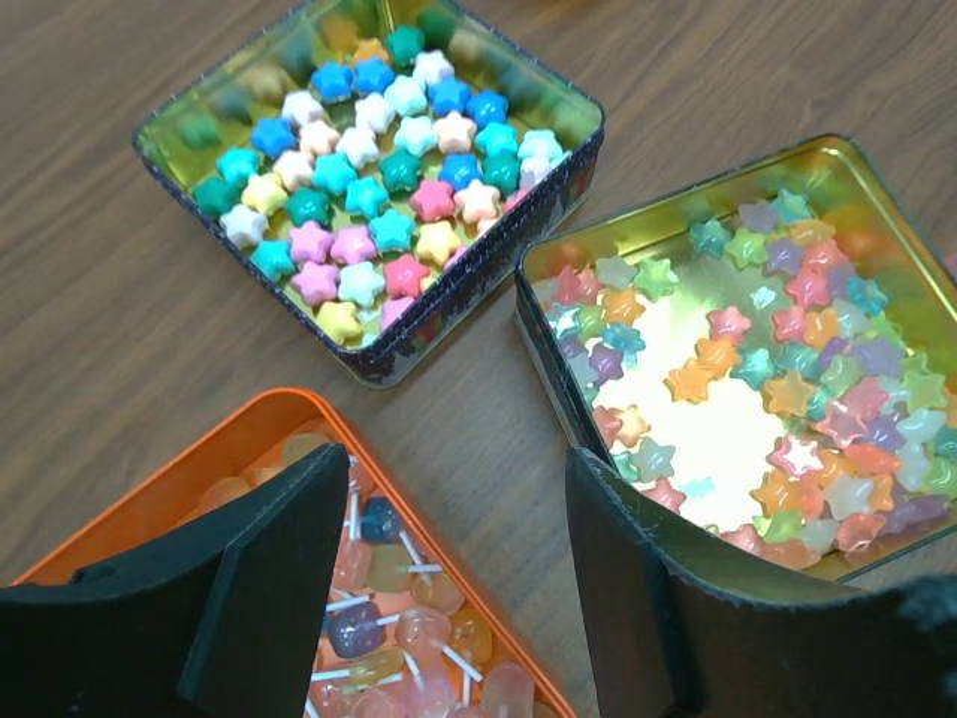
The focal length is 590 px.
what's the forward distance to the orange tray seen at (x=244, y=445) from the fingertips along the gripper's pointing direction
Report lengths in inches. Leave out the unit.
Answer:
2.5
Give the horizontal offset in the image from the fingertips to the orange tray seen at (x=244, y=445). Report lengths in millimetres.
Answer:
99 to the left
